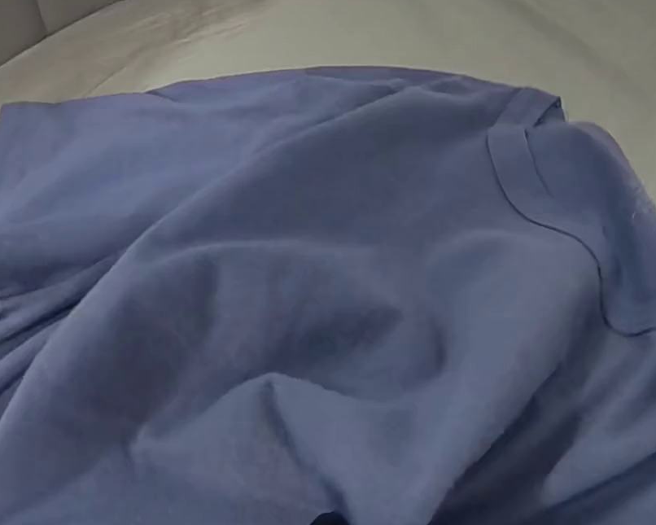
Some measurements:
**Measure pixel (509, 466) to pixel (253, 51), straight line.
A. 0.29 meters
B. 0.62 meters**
A. 0.29 meters

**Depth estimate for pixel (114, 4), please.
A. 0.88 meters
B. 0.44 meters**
B. 0.44 meters

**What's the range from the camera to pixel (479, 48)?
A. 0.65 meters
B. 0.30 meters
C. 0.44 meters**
B. 0.30 meters

